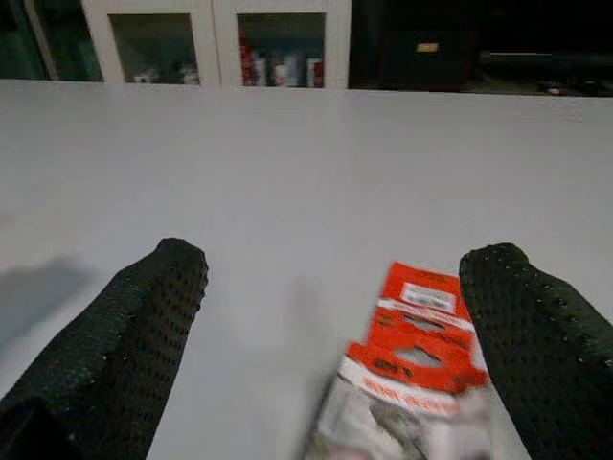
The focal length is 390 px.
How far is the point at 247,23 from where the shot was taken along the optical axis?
1028 millimetres

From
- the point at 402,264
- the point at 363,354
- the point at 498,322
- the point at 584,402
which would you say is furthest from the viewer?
the point at 402,264

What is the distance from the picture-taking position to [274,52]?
1.09 metres

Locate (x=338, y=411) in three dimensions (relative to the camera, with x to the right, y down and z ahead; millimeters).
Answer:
(13, 74, 154)

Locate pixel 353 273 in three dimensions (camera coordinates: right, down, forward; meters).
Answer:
(0.029, 0.029, 0.236)

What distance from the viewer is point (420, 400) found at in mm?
159

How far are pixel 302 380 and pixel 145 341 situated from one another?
0.12m

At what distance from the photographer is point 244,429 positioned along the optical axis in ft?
0.50

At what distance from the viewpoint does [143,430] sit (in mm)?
68

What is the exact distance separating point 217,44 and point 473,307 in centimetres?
110.9

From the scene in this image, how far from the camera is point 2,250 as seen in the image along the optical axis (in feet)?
0.86

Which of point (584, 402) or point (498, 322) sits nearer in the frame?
point (584, 402)

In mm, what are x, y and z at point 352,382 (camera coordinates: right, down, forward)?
(20, 67, 165)

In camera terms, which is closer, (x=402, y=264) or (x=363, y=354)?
(x=363, y=354)

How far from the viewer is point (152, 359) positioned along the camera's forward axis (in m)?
0.07

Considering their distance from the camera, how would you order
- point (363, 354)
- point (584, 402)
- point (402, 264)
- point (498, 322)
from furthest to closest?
point (402, 264)
point (363, 354)
point (498, 322)
point (584, 402)

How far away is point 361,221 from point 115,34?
1.08 meters

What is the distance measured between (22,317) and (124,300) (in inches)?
7.38

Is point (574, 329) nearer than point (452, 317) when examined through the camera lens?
Yes

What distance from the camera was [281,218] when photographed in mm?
296

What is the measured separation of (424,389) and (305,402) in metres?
0.05

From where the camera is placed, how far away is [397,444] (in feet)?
0.47

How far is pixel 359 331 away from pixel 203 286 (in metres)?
0.12
